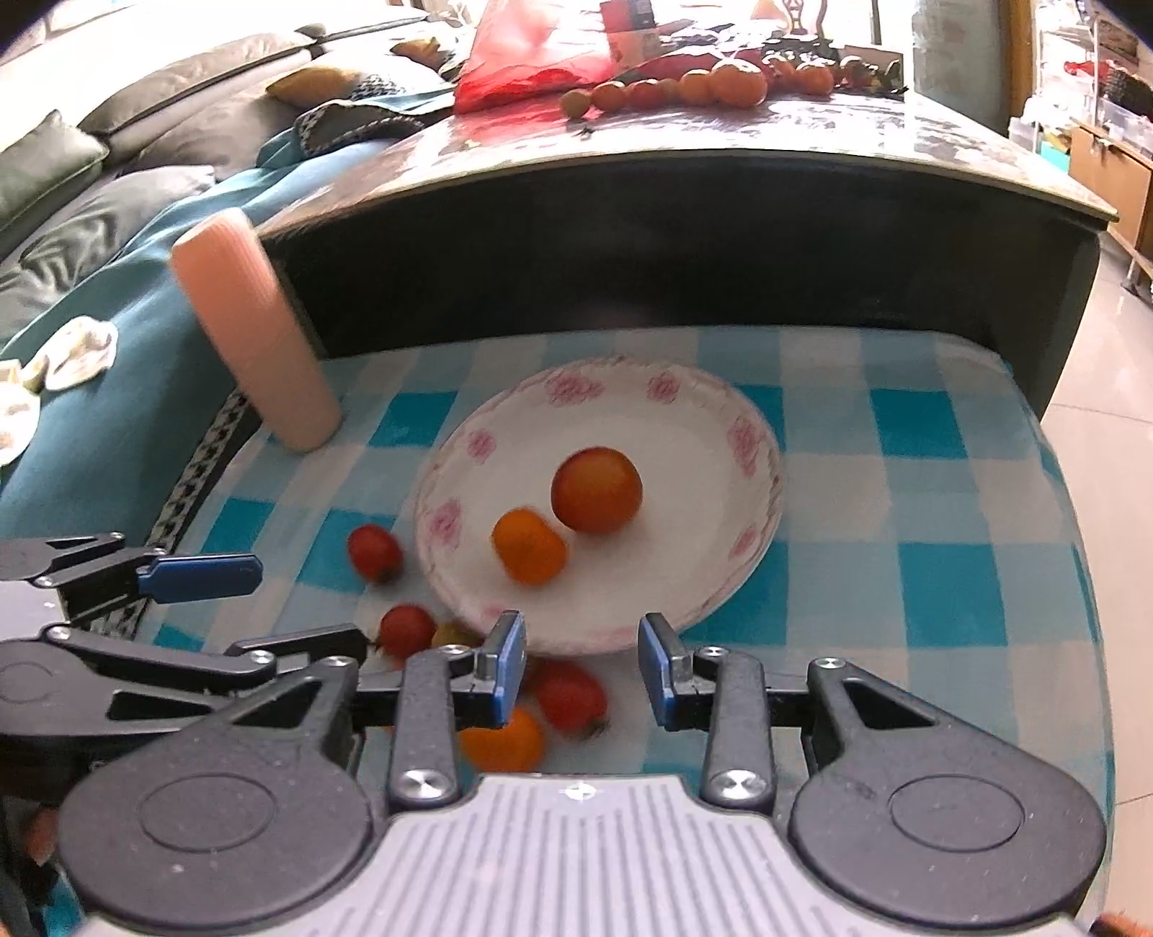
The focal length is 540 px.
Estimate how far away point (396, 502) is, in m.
0.324
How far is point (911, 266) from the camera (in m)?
0.271
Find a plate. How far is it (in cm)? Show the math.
Pixel: (702, 450)
Edge pixels: (422, 567), (776, 442)
Size in pixels = sqrt((776 - 422)**2 + (567 - 442)**2) = 375 px
Real size ~ 18.1 cm
Depth = focal length * real size / size in pixels = 540 * 18.1 / 375 = 26.1 cm
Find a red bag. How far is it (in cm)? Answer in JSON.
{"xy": [530, 47], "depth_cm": 53.0}
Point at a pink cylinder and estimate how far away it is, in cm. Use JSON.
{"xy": [225, 274], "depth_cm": 25.8}
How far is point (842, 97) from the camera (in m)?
0.382
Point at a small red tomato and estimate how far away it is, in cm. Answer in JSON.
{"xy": [374, 551], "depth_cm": 27.4}
